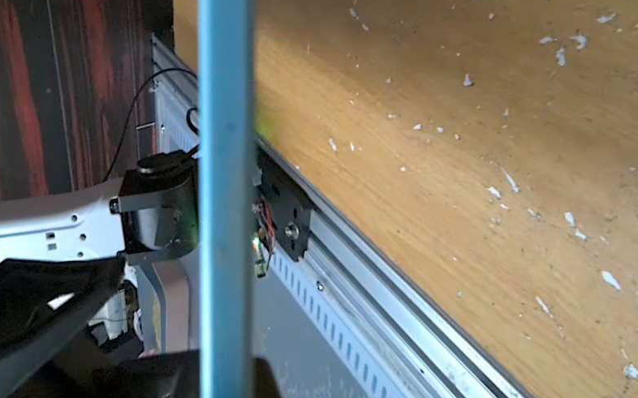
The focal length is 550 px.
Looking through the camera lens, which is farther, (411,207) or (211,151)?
(411,207)

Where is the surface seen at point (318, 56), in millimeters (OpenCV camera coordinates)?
(-1, -105, 428)

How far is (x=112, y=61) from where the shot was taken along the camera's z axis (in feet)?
2.366

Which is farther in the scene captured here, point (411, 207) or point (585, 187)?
point (411, 207)

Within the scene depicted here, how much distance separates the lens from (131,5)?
0.698 m

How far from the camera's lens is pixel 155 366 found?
22.7 centimetres

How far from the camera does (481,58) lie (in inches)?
12.37

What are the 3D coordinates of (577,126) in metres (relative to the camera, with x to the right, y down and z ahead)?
(0.117, -0.035, 0.287)

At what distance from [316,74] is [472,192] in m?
0.151

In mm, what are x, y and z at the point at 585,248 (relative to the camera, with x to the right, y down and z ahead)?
(122, 18, 306)

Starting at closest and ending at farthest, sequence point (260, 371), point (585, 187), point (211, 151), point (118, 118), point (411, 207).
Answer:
point (211, 151) → point (260, 371) → point (585, 187) → point (411, 207) → point (118, 118)

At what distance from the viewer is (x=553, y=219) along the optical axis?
314mm

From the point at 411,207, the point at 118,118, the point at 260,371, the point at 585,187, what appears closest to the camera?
the point at 260,371

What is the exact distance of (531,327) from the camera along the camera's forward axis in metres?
0.348

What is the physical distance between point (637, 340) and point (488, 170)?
0.093 meters

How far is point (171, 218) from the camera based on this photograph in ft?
1.581

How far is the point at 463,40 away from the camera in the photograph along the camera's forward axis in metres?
0.320

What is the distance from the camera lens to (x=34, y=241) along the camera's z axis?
1.505 feet

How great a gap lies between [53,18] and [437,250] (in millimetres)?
546

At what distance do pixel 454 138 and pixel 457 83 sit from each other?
31 millimetres

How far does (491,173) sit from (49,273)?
0.788 ft

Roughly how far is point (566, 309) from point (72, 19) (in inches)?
24.27
